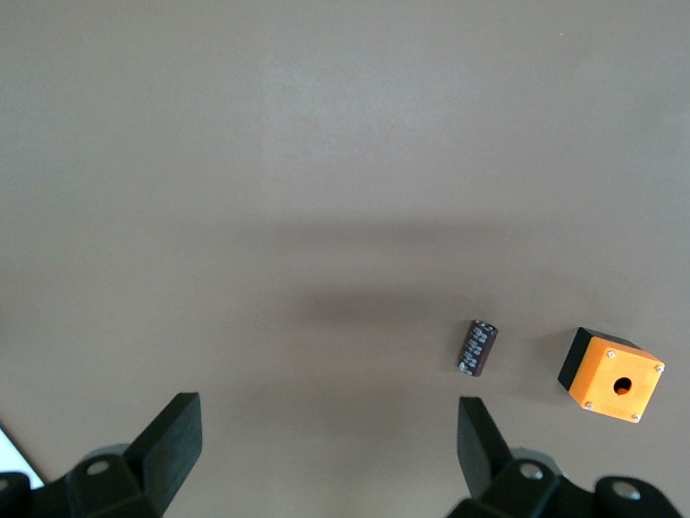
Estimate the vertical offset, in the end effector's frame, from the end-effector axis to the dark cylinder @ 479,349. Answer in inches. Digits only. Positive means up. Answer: -4.0
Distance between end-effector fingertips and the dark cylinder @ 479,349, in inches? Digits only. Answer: 15.3
